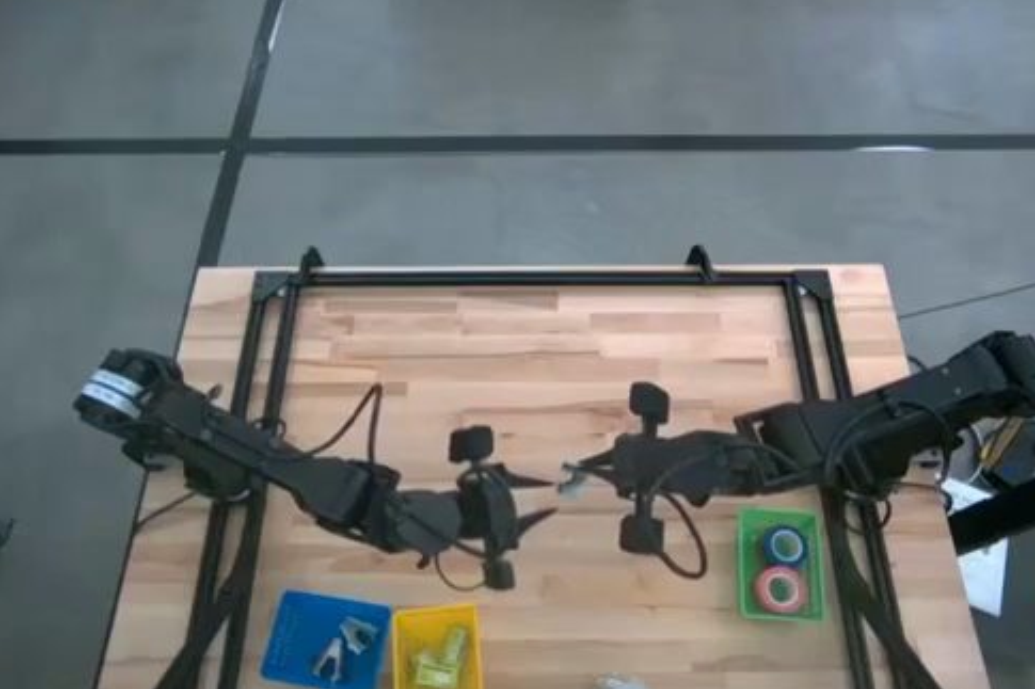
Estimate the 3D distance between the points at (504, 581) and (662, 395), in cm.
27.4
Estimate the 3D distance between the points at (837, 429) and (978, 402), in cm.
13.1
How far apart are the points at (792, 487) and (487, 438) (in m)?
0.32
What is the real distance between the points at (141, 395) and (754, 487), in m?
0.63
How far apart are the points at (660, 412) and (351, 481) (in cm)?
34.9
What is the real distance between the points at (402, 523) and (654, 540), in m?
0.28
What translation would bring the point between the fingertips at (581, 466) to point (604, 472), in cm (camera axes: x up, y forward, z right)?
-0.3, -3.4, 2.4
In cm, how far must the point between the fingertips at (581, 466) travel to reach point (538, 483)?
5.8
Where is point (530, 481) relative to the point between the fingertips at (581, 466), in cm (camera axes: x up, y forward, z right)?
-1.4, -2.6, -6.2
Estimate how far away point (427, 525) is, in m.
0.65
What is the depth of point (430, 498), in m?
0.66
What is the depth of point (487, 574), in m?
0.75
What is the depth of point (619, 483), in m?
0.75
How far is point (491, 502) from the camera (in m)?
0.70
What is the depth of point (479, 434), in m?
0.76
